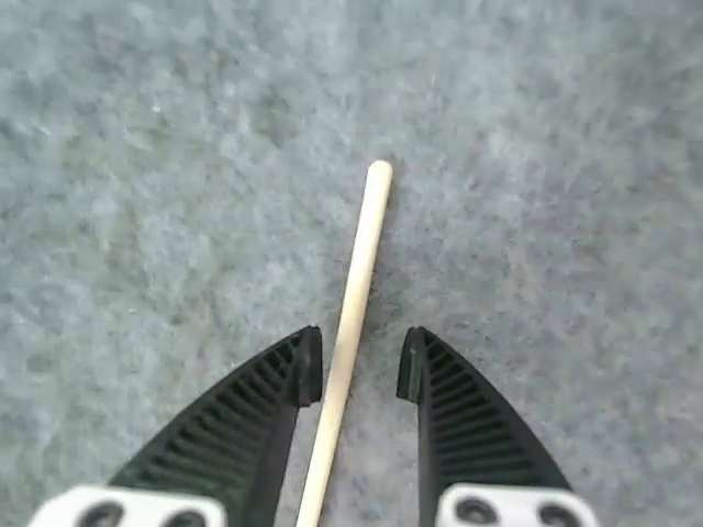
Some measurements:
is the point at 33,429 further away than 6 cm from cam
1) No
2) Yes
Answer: 2) Yes
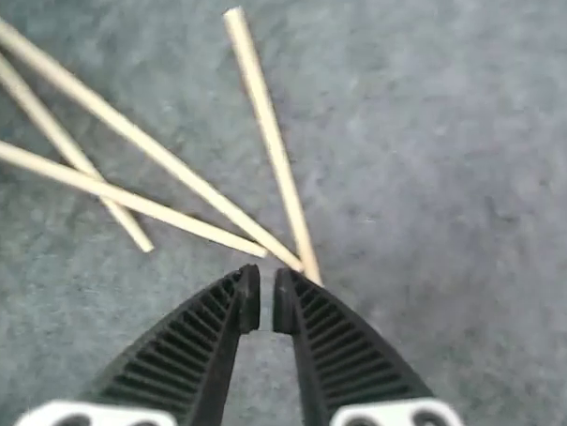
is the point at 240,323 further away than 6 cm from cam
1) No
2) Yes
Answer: 2) Yes
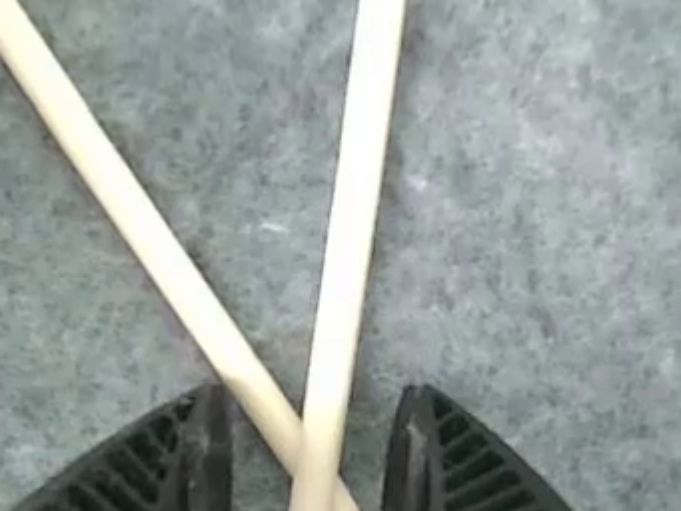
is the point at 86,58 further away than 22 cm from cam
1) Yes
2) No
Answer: 2) No
